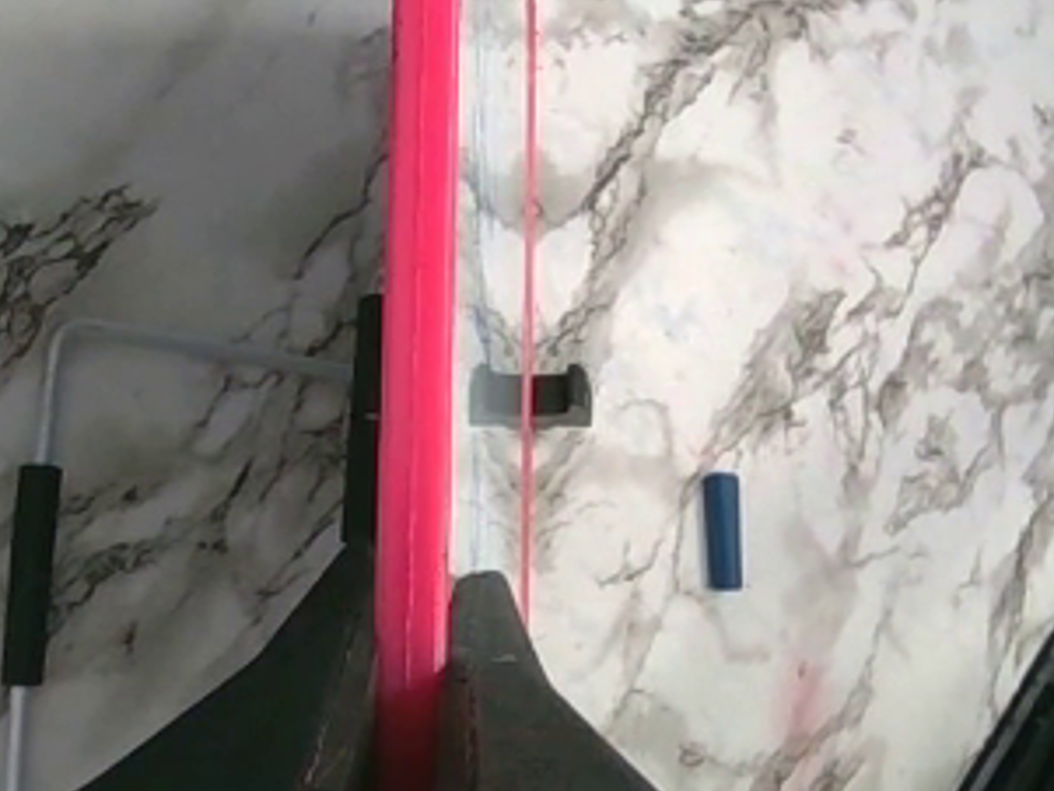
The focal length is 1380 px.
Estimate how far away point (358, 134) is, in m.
0.411
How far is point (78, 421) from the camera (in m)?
0.346
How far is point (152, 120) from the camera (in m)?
0.366
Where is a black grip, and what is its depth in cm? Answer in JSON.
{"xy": [43, 481], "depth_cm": 33.6}
